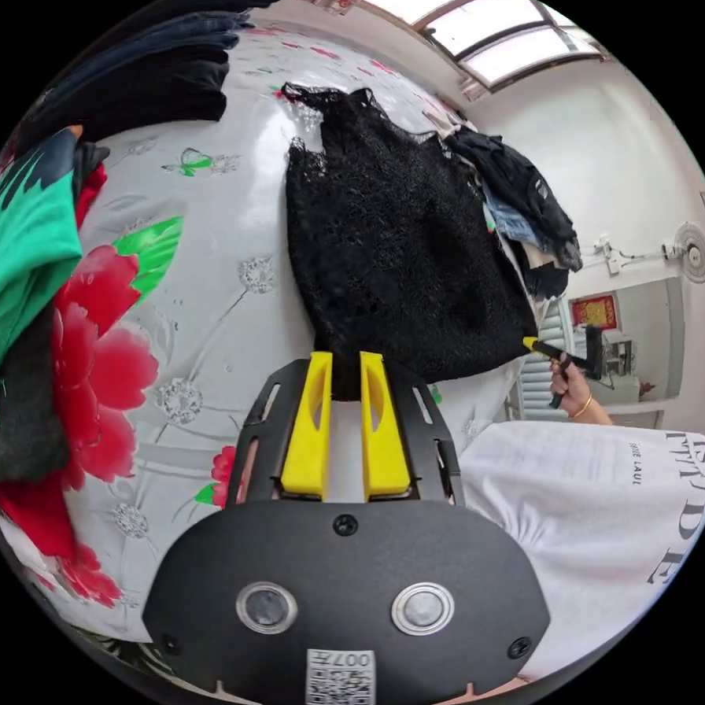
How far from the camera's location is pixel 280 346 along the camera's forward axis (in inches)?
6.35

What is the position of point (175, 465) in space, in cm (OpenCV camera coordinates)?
(-11.9, 7.6, 10.8)

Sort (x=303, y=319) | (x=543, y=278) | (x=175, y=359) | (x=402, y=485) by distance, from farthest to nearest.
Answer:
1. (x=543, y=278)
2. (x=303, y=319)
3. (x=175, y=359)
4. (x=402, y=485)

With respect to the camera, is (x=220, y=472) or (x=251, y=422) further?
(x=220, y=472)

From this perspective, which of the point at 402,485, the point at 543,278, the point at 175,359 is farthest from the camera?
the point at 543,278

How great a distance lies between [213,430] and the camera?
0.127m

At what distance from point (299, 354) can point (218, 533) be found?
0.138m

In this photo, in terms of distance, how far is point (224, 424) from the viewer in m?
0.132

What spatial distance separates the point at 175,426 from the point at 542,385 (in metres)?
2.284

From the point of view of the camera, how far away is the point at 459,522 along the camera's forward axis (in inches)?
1.75

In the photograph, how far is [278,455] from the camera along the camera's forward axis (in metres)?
0.066

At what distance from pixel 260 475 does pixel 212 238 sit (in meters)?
0.172

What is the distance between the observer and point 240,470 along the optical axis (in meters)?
0.061

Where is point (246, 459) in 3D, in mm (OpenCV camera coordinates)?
(-36, 36, 64)

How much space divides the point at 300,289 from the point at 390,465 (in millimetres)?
145

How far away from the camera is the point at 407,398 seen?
0.300 ft

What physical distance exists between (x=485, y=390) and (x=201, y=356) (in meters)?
0.367

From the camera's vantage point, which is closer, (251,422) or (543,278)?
(251,422)

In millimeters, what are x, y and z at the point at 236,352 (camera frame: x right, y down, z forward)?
(-82, 0, 143)

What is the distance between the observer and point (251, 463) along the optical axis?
0.208ft

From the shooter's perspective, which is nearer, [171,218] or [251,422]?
[251,422]

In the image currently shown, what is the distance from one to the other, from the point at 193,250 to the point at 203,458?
150 millimetres

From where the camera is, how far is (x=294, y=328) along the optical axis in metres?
0.170
